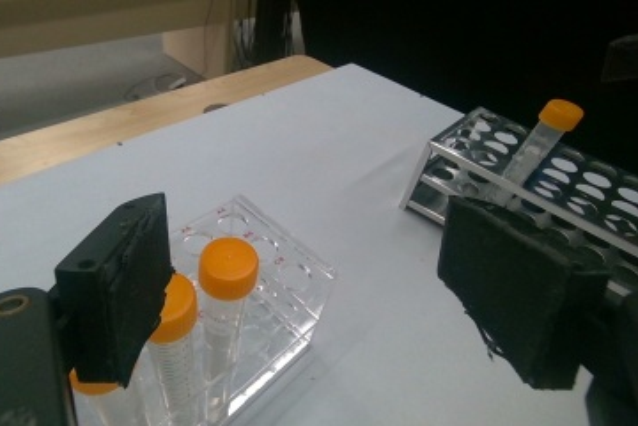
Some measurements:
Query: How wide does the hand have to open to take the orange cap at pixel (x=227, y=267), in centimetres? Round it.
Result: I'd estimate 2 centimetres.
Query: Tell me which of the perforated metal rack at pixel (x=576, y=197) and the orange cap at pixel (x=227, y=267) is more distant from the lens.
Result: The perforated metal rack.
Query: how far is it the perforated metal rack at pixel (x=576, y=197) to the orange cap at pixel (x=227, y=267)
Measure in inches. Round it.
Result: That's roughly 11 inches.
